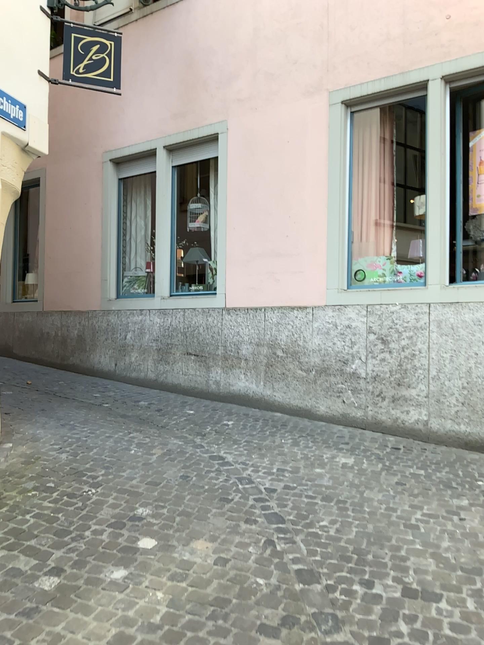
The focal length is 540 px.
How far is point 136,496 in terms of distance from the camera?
3420 mm

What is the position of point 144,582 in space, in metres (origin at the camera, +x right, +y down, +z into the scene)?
(-0.45, 1.18, 2.45)

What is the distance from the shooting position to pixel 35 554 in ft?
8.75

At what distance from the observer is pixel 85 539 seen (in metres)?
2.83

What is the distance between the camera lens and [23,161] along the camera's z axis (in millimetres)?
4340

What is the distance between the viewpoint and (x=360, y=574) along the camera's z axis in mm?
2588

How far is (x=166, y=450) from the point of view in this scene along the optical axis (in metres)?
4.34

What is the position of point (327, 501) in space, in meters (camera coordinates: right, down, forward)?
(0.55, 1.17, 3.48)

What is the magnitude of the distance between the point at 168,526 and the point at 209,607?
2.55 feet

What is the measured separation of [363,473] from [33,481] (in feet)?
7.66

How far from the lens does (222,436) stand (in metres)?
4.88

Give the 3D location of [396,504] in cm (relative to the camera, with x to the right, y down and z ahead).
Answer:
(97, 117, 345)

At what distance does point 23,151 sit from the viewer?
4344mm

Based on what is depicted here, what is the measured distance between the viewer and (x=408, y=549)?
2838mm

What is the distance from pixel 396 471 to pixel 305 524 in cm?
125
